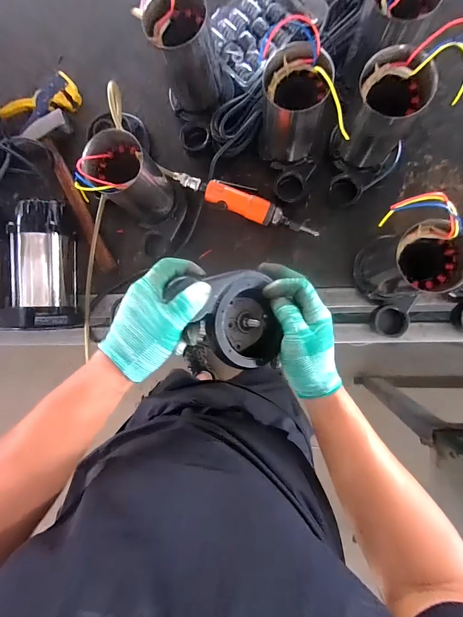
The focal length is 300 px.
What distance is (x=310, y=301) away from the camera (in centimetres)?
35.0

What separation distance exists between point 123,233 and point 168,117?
0.246 m

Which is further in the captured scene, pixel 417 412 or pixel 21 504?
pixel 417 412

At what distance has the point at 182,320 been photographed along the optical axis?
1.008 ft

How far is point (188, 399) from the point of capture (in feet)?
1.440

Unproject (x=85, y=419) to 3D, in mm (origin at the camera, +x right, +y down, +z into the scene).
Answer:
(-144, 109, 296)

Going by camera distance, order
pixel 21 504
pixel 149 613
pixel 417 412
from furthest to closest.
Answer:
pixel 417 412
pixel 21 504
pixel 149 613

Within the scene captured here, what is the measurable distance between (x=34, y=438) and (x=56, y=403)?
1.36 inches

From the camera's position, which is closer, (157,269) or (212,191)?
(157,269)

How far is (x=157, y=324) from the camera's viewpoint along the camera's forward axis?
299 mm

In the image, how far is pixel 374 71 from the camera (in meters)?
0.400

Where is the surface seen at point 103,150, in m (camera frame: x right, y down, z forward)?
(-0.189, -0.234, 0.446)

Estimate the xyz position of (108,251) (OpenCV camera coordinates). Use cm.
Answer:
(-24.2, -11.2, 59.3)

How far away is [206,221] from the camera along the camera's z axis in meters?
0.564

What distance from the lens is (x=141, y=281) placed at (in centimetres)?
31.8

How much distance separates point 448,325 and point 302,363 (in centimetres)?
34.4

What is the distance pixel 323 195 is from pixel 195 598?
0.555 metres

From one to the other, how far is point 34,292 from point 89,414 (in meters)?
0.348

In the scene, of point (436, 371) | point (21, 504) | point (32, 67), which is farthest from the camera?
point (436, 371)

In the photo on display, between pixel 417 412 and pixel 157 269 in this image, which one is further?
pixel 417 412

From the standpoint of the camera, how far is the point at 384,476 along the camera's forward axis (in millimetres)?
320

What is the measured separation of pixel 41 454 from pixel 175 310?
7.21 inches

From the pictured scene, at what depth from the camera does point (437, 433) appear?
701 millimetres
